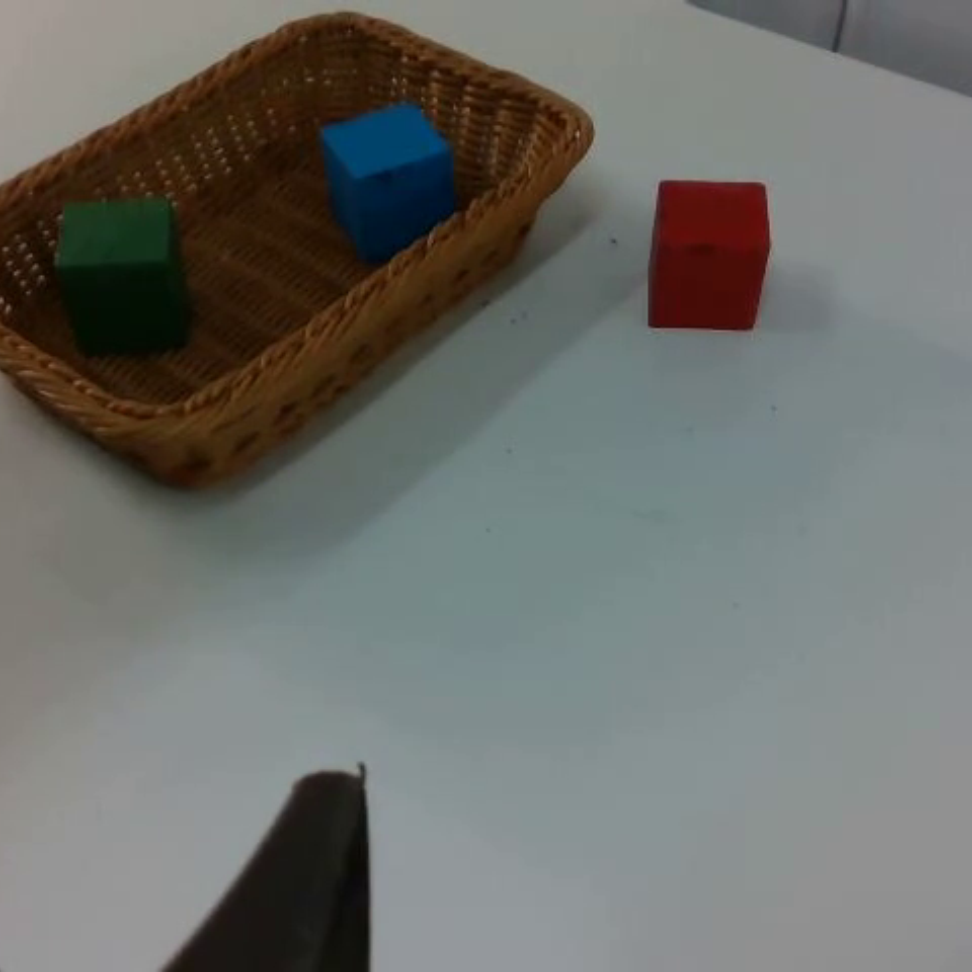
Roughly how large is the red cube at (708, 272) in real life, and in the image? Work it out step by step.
Real size: about 6.7 cm
Edge pixels: (707, 328), (712, 182)
Apparent size = sqrt((712 - 707)^2 + (328 - 182)^2) = 146 px
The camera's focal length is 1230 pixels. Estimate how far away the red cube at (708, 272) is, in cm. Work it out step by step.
Distance = focal length * real size / apparent size = 1230 * 6.7 / 146 = 56.4 cm
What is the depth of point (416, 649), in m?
0.47
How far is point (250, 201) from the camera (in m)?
0.66
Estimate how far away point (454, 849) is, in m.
0.42
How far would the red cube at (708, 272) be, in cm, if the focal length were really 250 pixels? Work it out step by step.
Distance = focal length * real size / apparent size = 250 * 6.7 / 146 = 11.5 cm
